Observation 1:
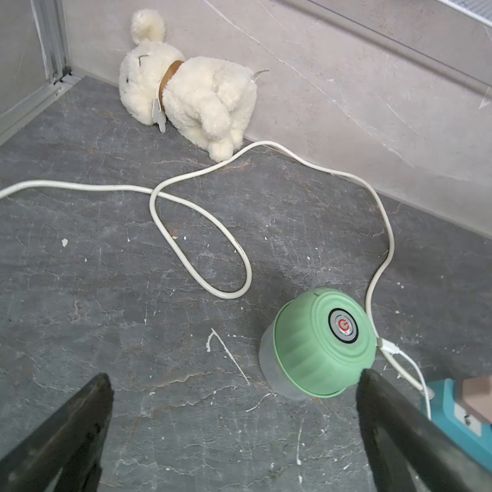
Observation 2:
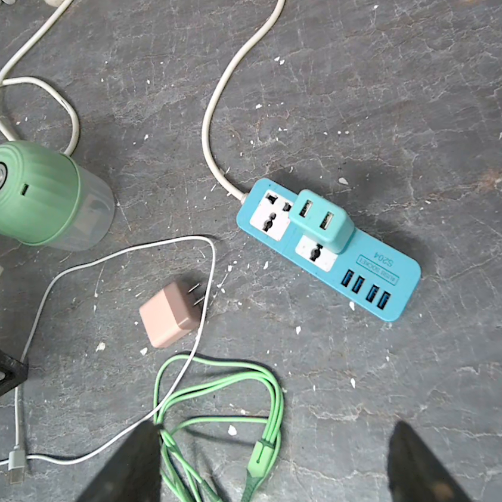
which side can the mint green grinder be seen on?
left

